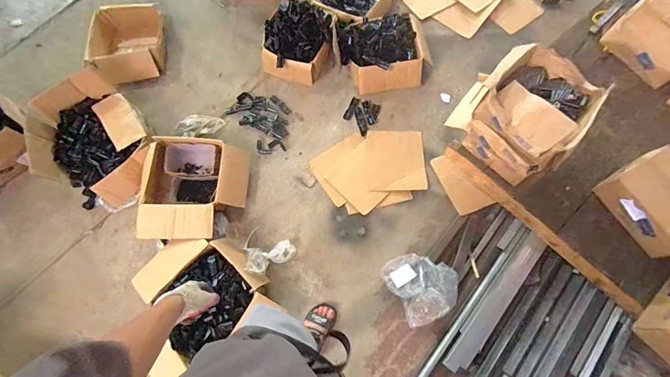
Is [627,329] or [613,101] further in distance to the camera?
[613,101]

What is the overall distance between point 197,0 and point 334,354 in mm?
1826

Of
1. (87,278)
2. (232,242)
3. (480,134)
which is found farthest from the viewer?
(87,278)

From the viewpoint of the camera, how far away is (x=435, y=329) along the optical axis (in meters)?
1.342

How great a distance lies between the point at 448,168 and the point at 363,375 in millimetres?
938

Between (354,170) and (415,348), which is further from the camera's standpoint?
(354,170)

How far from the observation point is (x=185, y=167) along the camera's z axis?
153.9 centimetres

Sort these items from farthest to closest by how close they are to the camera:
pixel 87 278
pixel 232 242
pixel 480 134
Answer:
pixel 87 278
pixel 232 242
pixel 480 134

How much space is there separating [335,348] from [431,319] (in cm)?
40.0

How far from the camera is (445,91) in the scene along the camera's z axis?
172.3 cm

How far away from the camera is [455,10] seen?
1.871 metres

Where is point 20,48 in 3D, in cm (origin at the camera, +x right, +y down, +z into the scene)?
(-192.9, -85.9, 208.5)

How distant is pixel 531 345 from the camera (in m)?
1.288

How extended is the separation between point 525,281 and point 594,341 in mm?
310

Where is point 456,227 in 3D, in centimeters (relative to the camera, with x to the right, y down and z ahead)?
(52.4, 16.6, 146.8)

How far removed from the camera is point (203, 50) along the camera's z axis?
1.851 meters

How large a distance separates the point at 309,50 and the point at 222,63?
55.4cm

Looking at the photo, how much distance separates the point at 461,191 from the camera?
1490 mm

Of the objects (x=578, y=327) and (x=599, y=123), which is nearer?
(x=578, y=327)

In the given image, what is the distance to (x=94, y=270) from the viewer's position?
5.100 ft

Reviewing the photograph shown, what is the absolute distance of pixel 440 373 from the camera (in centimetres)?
130.6

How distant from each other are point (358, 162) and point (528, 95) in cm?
73.0

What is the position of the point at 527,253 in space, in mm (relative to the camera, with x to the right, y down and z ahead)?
(788, 267, 1394)
